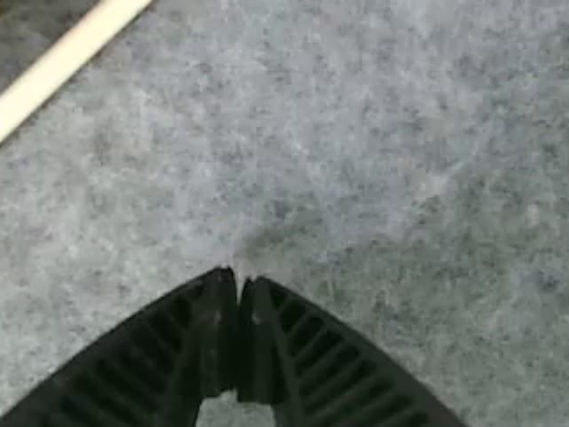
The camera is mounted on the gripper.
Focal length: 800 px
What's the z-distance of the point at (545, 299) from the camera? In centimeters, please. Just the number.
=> 14
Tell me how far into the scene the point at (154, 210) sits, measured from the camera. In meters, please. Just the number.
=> 0.14
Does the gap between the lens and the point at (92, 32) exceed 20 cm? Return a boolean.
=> False
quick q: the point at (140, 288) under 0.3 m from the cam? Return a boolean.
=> True
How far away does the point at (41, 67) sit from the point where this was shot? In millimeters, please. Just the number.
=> 135
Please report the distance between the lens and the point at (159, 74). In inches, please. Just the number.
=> 5
